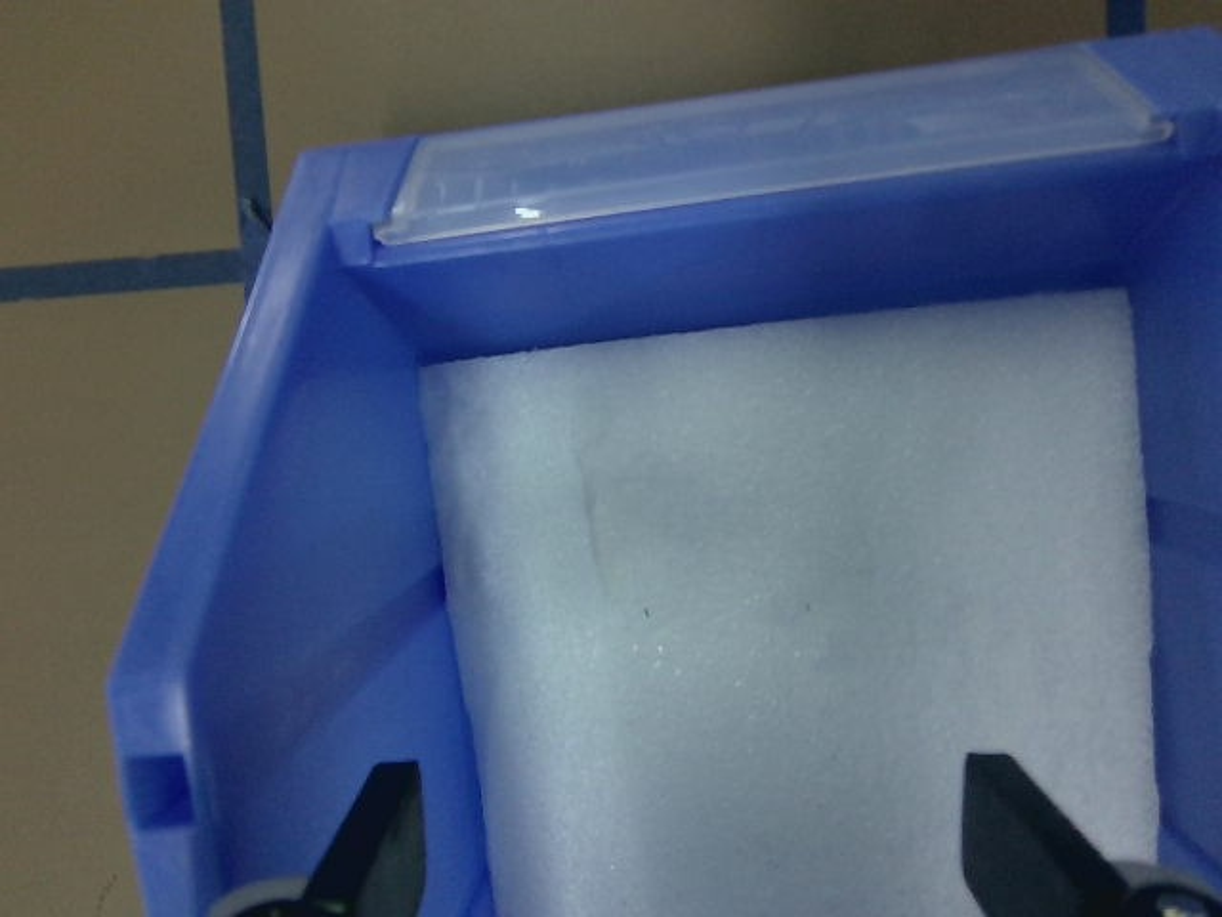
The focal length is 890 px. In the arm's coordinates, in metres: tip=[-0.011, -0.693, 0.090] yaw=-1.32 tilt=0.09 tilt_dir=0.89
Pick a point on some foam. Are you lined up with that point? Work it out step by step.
Foam: pixel (770, 568)
Going straight down, the gripper lands at: (680, 676)
Error right in the image: about 0.022 m
Error up in the image: about 0.027 m
Image right, in the arm's axes = (cos(yaw), sin(yaw)) = (cos(-1.32), sin(-1.32)) = (0.248, -0.969)
Image up, in the arm's axes = (-sin(yaw), cos(yaw)) = (0.969, 0.248)
Move = error right * image right + error up * image up = 0.022 * (0.248, -0.969) + 0.027 * (0.969, 0.248) = (0.032, -0.015) m
Target = tip + move = (-0.011, -0.693) + (0.032, -0.015) = (0.021, -0.708) m
Distance to move = sqrt(0.032^2 + (-0.015)^2) = 0.035 m
Lined up (within 0.02 m)? 0.035 >= 0.02, so no
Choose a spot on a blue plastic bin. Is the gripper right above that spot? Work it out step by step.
Blue plastic bin: pixel (287, 663)
Going straight down, the gripper lands at: (680, 676)
Error right in the image: about -0.069 m
Error up in the image: about 0.024 m
Image right, in the arm's axes = (cos(yaw), sin(yaw)) = (cos(-1.32), sin(-1.32)) = (0.248, -0.969)
Image up, in the arm's axes = (-sin(yaw), cos(yaw)) = (0.969, 0.248)
Move = error right * image right + error up * image up = -0.069 * (0.248, -0.969) + 0.024 * (0.969, 0.248) = (0.006, 0.073) m
Target = tip + move = (-0.011, -0.693) + (0.006, 0.073) = (-0.005, -0.620) m
Distance to move = sqrt(0.006^2 + 0.073^2) = 0.073 m
Lined up (within 0.02 m)? 0.073 >= 0.02, so no
